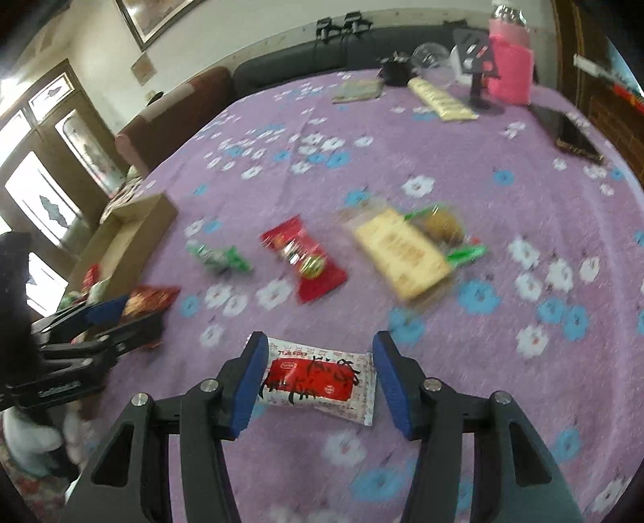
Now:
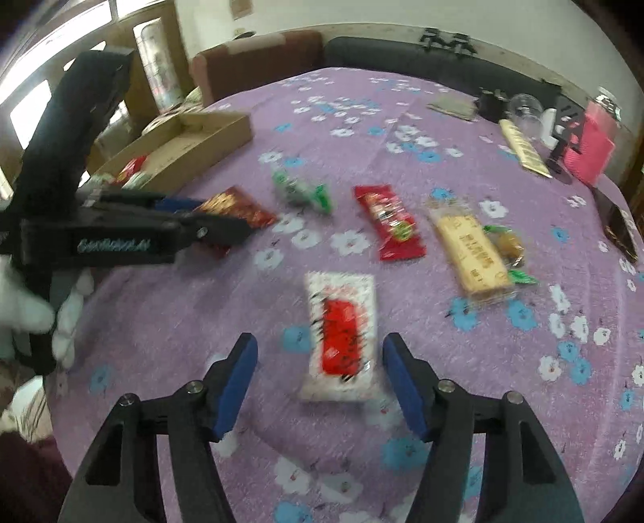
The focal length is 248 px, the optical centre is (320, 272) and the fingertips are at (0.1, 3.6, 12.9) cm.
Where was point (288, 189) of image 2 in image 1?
[206, 262]
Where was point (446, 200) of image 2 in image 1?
[360, 204]
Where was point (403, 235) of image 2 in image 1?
[314, 270]
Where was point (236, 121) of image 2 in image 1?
[156, 203]
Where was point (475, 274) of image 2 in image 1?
[406, 279]
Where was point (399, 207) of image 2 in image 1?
[306, 240]
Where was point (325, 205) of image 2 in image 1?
[242, 265]
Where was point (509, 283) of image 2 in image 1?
[450, 269]
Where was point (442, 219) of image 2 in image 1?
[358, 229]
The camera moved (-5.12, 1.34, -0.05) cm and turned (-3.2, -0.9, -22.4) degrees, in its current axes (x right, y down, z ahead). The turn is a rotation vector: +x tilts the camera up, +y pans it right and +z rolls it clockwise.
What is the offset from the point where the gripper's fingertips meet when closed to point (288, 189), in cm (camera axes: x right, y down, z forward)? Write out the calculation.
In image 1: (206, 262)
Lens distortion: too large to triangulate
Estimated depth ~ 18.7 cm
Right of the camera ~ -2.6 cm
Down from the camera ~ -6.6 cm
Offset = (right, down, depth) - fingertips = (-2.6, -6.6, 18.7) - (0.1, 3.6, 12.9) = (-2.7, -10.2, 5.8) cm
Is that point where the fingertips would close? no
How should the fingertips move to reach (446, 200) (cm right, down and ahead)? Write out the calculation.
In image 1: (360, 204)
Lens distortion: too large to triangulate
Estimated depth ~ 18.9 cm
Right of the camera ~ 10.9 cm
Down from the camera ~ -6.3 cm
Offset = (right, down, depth) - fingertips = (10.9, -6.3, 18.9) - (0.1, 3.6, 12.9) = (10.8, -9.9, 6.0) cm
Is that point where the fingertips would close? no
